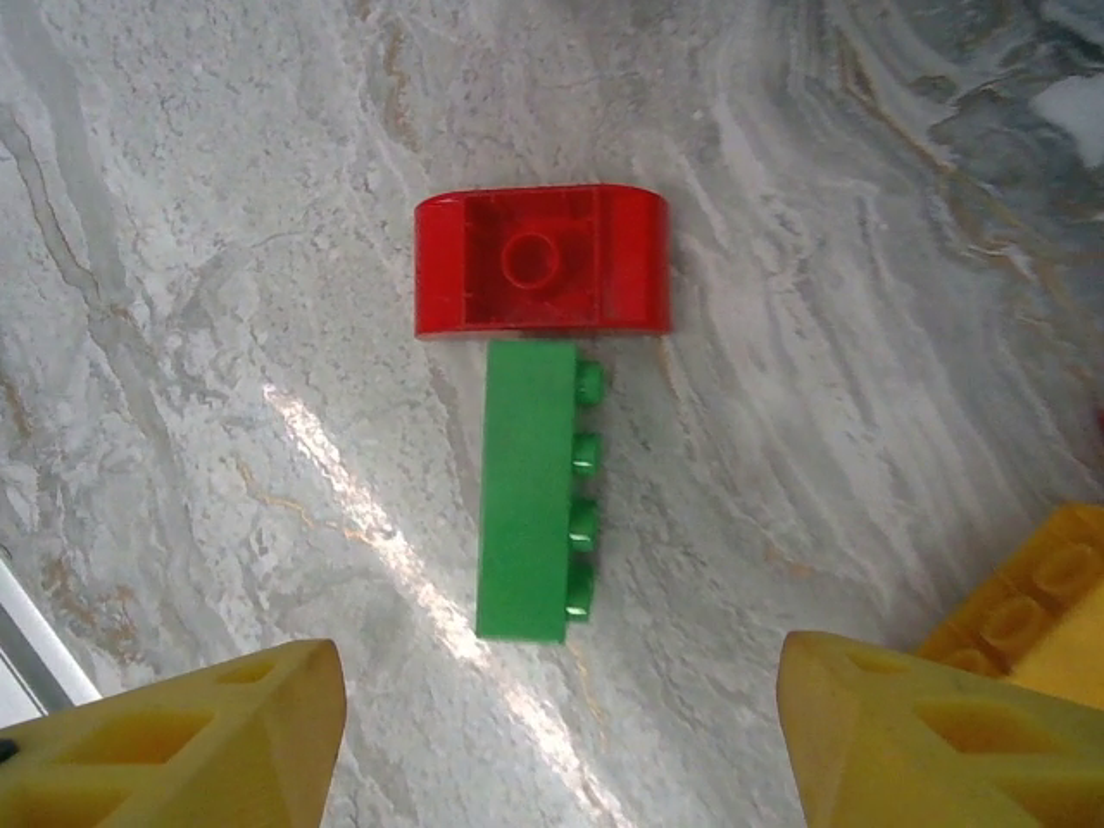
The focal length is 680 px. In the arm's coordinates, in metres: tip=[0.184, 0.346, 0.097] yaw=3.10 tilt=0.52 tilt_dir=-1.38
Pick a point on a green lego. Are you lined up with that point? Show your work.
Green lego: pixel (532, 492)
Where the gripper would land: (593, 591)
Offset right in the picture ≈ -0.011 m
Offset up in the picture ≈ 0.023 m
Picture right, in the arm's axes = (cos(yaw), sin(yaw)) = (cos(3.10), sin(3.10)) = (-0.999, 0.042)
Picture up, in the arm's axes = (-sin(yaw), cos(yaw)) = (-0.042, -0.999)
Move = offset right × picture right + offset up × picture up = -0.011 × (-0.999, 0.042) + 0.023 × (-0.042, -0.999) = (0.010, -0.023) m
New position = tip + move = (0.184, 0.346) + (0.010, -0.023) = (0.194, 0.323) m
Distance to move = √(0.010² + (-0.023)²) = 0.025 m
Lined up (within 0.02 m)? 0.025 ≥ 0.02, so no
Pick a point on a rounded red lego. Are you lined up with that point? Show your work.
Rounded red lego: pixel (540, 263)
Where the gripper would land: (593, 591)
Offset right in the picture ≈ -0.010 m
Offset up in the picture ≈ 0.074 m
Picture right, in the arm's axes = (cos(yaw), sin(yaw)) = (cos(3.10), sin(3.10)) = (-0.999, 0.042)
Picture up, in the arm's axes = (-sin(yaw), cos(yaw)) = (-0.042, -0.999)
Move = offset right × picture right + offset up × picture up = -0.010 × (-0.999, 0.042) + 0.074 × (-0.042, -0.999) = (0.007, -0.074) m
New position = tip + move = (0.184, 0.346) + (0.007, -0.074) = (0.191, 0.272) m
Distance to move = √(0.007² + (-0.074)²) = 0.074 m
Lined up (within 0.02 m)? 0.074 ≥ 0.02, so no
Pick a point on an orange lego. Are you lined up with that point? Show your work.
Orange lego: pixel (1053, 587)
Where the gripper would land: (593, 591)
Offset right in the picture ≈ 0.097 m
Offset up in the picture ≈ 0.000 m
Picture right, in the arm's axes = (cos(yaw), sin(yaw)) = (cos(3.10), sin(3.10)) = (-0.999, 0.042)
Picture up, in the arm's axes = (-sin(yaw), cos(yaw)) = (-0.042, -0.999)
Move = offset right × picture right + offset up × picture up = 0.097 × (-0.999, 0.042) + 0.000 × (-0.042, -0.999) = (-0.097, 0.004) m
New position = tip + move = (0.184, 0.346) + (-0.097, 0.004) = (0.087, 0.350) m
Distance to move = √((-0.097)² + 0.004²) = 0.097 m
Lined up (within 0.02 m)? 0.097 ≥ 0.02, so no
